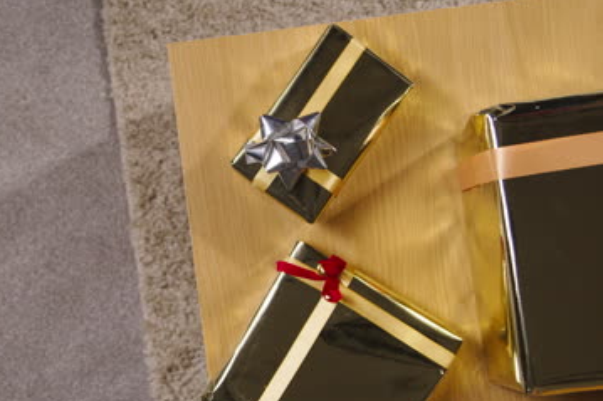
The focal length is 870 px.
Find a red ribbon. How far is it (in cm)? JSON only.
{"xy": [321, 276], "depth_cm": 88.3}
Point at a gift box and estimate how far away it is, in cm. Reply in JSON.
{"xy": [340, 121], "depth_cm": 86.6}
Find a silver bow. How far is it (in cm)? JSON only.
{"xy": [289, 148], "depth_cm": 84.2}
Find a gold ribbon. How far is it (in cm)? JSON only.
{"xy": [319, 108], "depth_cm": 86.7}
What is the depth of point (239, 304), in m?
0.935
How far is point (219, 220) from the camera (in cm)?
93.5
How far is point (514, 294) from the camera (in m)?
0.832
